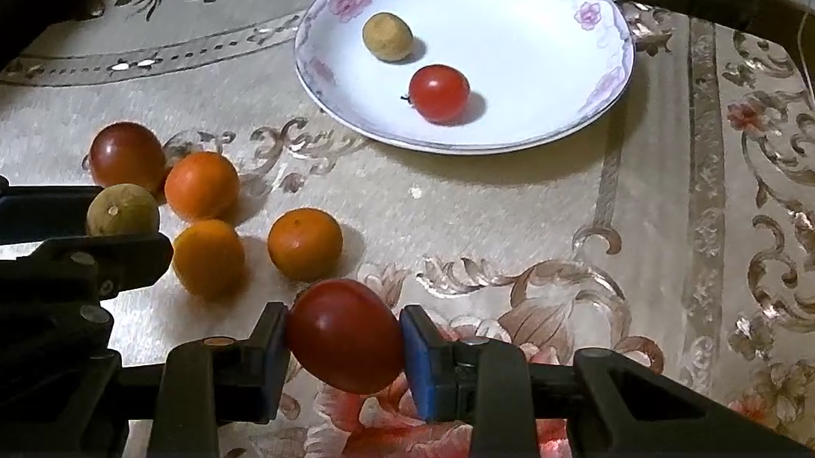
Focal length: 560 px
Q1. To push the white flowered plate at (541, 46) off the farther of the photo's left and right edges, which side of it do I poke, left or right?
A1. right

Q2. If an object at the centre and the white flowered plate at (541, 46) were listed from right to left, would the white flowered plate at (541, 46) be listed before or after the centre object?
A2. before

